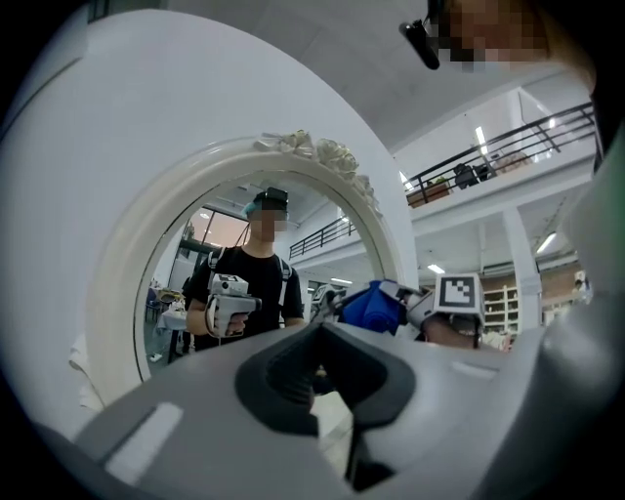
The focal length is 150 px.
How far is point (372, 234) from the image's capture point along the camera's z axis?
0.343 metres

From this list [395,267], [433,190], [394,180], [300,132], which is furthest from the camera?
[433,190]

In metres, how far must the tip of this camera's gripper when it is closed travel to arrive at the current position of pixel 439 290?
0.183

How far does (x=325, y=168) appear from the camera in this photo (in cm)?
26.2

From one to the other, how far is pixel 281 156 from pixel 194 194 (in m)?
0.140

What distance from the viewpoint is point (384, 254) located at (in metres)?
0.339

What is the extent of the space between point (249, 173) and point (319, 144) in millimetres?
144

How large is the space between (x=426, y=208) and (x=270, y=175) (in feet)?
9.005

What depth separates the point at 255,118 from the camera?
203 mm

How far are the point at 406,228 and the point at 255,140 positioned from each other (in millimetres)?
589

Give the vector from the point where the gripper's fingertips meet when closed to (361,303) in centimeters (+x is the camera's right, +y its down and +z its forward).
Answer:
(8.7, 6.3, 18.9)

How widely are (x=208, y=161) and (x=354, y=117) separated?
0.725 metres

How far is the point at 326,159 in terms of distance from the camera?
0.257 metres

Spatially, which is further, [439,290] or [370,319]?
[370,319]

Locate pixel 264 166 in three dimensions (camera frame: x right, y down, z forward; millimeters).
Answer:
(-82, -127, 203)

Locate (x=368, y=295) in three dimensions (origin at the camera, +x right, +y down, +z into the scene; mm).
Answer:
(111, 101, 304)

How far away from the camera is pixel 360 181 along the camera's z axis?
29.9 centimetres

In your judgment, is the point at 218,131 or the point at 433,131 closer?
the point at 218,131

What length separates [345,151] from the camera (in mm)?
270

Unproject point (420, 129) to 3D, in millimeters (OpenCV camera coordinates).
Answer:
(2458, -2872, 2515)

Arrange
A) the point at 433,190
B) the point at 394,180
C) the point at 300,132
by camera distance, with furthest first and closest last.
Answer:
the point at 433,190
the point at 394,180
the point at 300,132

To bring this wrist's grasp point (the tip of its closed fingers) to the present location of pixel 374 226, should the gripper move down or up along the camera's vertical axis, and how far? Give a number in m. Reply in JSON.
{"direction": "up", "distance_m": 0.107}

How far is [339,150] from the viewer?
0.262 metres

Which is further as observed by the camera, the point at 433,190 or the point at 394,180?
the point at 433,190

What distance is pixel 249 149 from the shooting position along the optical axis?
0.176 metres

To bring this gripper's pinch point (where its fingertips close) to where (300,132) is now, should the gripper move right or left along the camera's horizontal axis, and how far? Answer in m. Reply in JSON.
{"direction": "left", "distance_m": 0.038}

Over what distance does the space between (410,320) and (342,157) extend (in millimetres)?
318
